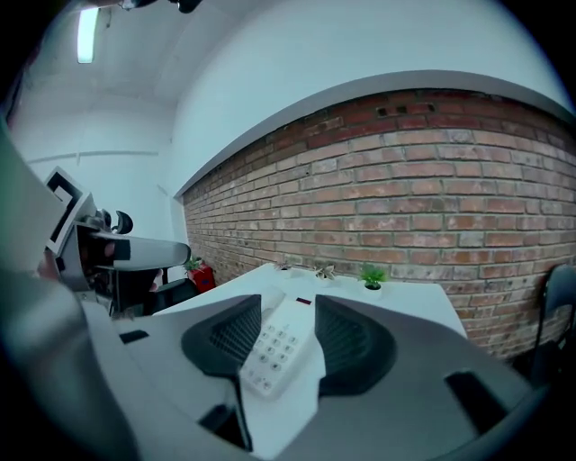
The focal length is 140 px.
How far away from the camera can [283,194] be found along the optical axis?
63.9cm

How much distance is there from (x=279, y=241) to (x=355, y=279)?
15.52 inches

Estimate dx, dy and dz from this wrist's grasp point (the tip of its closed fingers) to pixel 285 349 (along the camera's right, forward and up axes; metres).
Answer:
(0.004, 0.086, -0.162)

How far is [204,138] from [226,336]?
3.814 feet

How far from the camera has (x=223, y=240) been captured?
1.05 m

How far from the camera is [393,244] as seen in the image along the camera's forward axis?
0.40m

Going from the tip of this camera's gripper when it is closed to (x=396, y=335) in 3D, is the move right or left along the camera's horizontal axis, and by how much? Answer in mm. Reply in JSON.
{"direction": "right", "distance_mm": 56}

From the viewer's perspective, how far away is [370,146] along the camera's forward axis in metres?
0.40

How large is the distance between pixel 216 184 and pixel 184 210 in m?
1.09

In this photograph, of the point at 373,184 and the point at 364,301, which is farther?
the point at 373,184

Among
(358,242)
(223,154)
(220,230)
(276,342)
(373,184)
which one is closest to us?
(276,342)

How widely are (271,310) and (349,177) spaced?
491 mm

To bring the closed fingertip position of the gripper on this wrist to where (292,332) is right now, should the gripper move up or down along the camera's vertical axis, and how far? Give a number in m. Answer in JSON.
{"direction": "down", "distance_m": 0.147}

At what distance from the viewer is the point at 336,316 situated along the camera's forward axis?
3.21 inches

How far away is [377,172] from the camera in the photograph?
0.40 metres

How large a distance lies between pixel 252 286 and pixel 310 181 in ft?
1.61

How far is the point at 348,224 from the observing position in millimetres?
483

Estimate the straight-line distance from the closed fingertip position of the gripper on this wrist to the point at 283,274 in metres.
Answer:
0.45

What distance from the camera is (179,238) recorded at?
5.456ft

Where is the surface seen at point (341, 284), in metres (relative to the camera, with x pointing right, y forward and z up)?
(0.198, 0.456, -0.205)

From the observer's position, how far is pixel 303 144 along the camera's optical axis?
54.1 cm

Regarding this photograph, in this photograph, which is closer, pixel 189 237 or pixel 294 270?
pixel 294 270

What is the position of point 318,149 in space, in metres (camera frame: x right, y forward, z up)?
(0.128, 0.508, 0.327)

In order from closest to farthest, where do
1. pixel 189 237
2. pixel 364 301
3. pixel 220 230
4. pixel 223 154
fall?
pixel 364 301 → pixel 223 154 → pixel 220 230 → pixel 189 237

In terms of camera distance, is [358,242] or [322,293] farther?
[358,242]

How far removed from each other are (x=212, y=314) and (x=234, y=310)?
0.02 metres

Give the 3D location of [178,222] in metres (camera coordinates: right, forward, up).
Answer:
(-1.563, 1.655, 0.075)
